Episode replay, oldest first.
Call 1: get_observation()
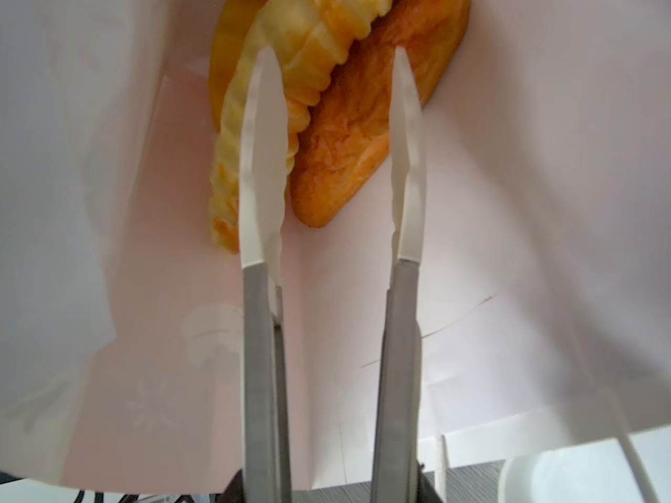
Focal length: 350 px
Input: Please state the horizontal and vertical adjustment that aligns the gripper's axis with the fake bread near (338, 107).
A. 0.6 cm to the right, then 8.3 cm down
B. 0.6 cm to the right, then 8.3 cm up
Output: B
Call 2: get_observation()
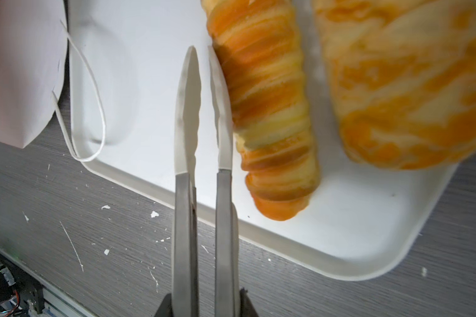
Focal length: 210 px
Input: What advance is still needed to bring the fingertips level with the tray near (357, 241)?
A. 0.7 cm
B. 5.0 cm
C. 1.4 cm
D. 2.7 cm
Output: B
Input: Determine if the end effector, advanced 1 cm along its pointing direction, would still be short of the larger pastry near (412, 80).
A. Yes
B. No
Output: A
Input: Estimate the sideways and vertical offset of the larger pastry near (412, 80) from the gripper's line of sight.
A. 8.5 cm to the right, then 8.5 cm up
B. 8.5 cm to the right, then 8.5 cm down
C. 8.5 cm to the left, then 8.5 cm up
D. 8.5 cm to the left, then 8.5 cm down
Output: A
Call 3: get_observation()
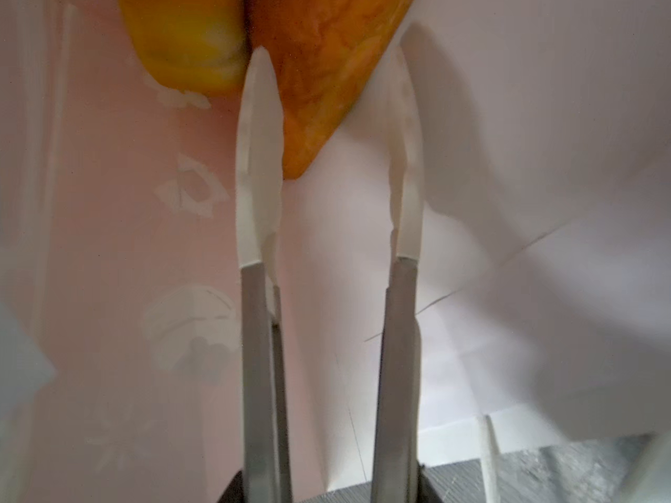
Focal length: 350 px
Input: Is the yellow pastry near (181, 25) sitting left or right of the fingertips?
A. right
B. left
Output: B
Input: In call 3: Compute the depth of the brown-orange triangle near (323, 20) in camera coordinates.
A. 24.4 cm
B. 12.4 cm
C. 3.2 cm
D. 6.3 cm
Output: B
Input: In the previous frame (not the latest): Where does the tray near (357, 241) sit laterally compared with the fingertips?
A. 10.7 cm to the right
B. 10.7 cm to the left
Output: A
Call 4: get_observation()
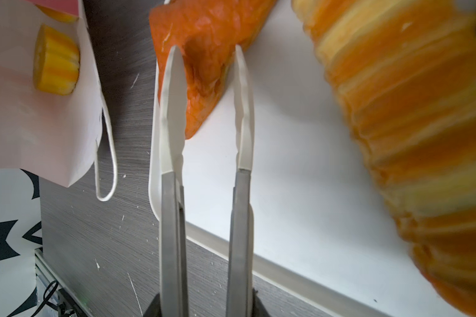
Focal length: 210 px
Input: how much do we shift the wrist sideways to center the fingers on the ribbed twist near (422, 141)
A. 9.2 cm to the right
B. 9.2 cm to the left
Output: A
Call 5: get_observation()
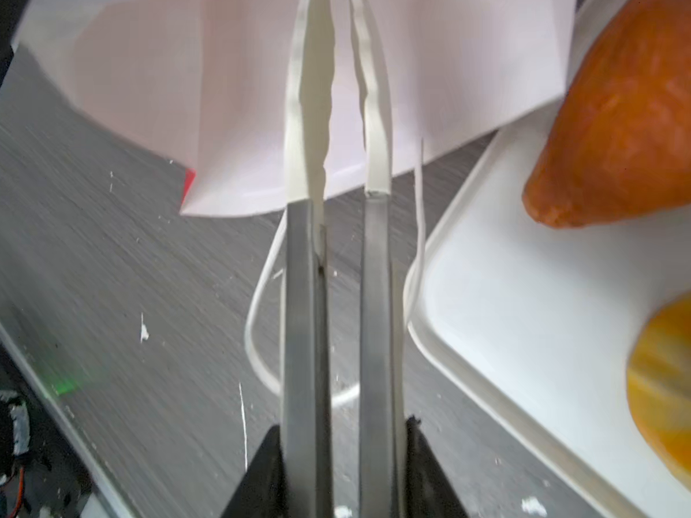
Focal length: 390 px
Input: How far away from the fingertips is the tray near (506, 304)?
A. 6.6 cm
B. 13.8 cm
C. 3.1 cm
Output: B
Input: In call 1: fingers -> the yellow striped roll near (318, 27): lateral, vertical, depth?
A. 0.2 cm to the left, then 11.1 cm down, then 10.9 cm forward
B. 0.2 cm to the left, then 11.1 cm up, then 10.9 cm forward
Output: B
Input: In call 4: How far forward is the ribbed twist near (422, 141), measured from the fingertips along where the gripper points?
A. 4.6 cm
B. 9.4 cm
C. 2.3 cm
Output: C
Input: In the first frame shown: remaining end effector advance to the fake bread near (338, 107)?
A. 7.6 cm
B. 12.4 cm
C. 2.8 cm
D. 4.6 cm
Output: B
